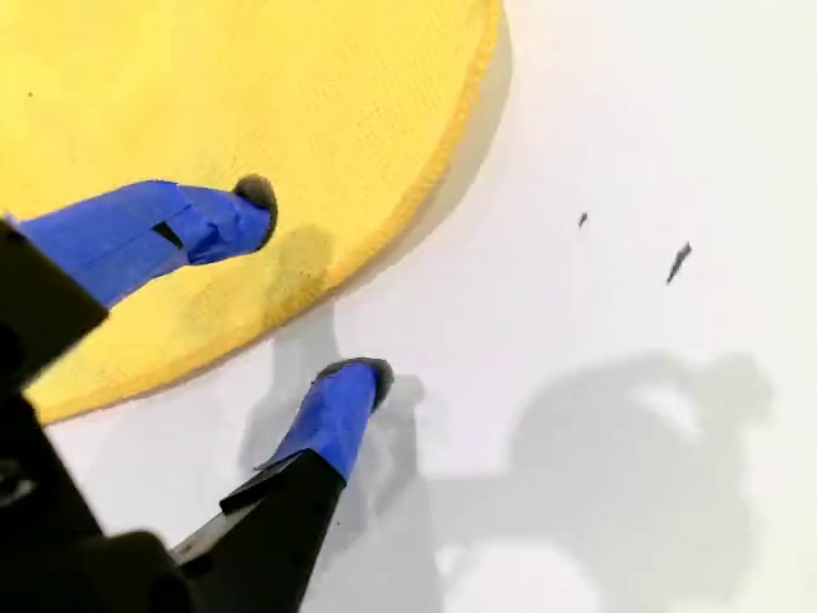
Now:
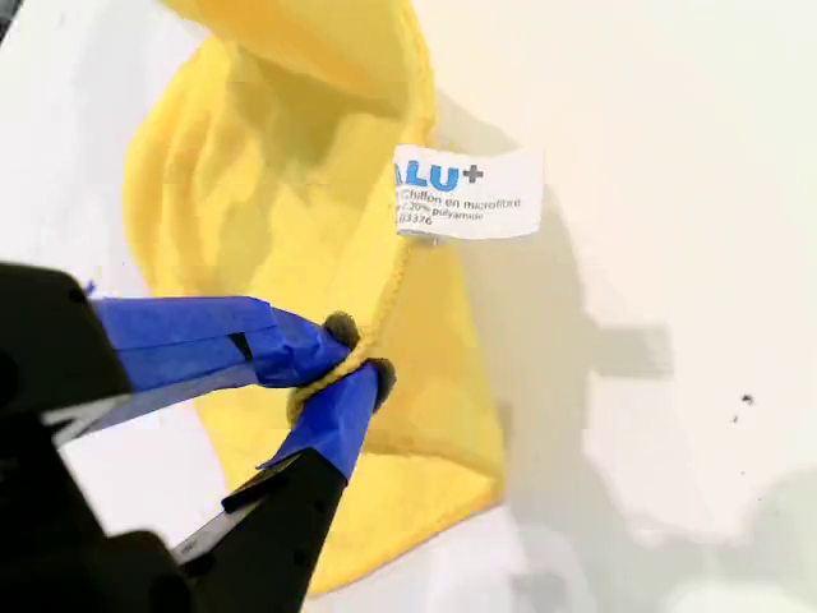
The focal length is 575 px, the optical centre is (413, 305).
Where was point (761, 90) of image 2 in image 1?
out of view
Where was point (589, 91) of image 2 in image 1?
out of view
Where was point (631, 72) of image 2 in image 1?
out of view
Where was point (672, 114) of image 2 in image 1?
out of view
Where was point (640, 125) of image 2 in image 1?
out of view
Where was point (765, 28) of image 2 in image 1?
out of view
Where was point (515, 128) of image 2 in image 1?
out of view
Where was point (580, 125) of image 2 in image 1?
out of view
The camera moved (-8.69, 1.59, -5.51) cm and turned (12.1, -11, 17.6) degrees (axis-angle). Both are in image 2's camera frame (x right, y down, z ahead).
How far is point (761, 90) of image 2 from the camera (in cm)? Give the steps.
Same point in image 1: out of view, so can't triangulate
Depth by eye ≈ 21.7 cm
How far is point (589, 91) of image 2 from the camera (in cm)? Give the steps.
Same point in image 1: out of view, so can't triangulate
Depth by eye ≈ 25.2 cm
